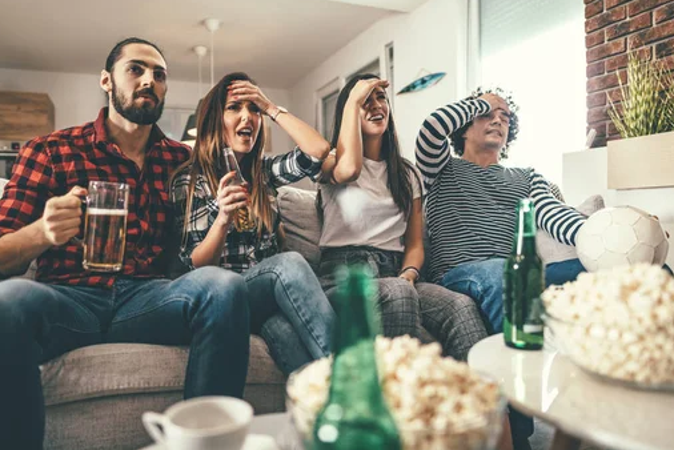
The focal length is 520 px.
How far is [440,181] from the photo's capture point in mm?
2009

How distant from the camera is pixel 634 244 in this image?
153 centimetres

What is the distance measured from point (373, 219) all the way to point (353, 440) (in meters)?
1.41

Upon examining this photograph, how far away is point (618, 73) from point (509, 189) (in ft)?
3.79

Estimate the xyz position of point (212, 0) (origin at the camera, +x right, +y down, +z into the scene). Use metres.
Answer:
(-1.05, -1.89, 4.34)

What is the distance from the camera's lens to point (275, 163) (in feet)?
5.95

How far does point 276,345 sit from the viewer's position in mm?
1373

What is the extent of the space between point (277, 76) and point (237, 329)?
5968 mm

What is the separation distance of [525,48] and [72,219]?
10.3 ft

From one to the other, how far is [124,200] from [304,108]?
5919mm

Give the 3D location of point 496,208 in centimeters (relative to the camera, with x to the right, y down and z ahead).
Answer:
(59, -6, 194)

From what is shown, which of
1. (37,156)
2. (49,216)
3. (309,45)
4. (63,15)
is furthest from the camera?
(309,45)

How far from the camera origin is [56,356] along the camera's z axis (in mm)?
1204

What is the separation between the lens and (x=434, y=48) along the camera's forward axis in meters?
4.09

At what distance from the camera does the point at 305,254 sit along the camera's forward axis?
1.89 m

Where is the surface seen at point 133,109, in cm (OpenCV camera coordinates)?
(-62, -35, 156)

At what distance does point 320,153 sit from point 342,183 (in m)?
0.16

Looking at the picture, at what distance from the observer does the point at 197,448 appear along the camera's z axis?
0.46m

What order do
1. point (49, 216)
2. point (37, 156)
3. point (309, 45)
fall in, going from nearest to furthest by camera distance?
point (49, 216), point (37, 156), point (309, 45)

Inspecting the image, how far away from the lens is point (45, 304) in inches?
44.0

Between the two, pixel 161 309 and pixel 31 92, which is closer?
pixel 161 309

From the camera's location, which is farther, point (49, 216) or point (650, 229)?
point (650, 229)

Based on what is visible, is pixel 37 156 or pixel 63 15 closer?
pixel 37 156
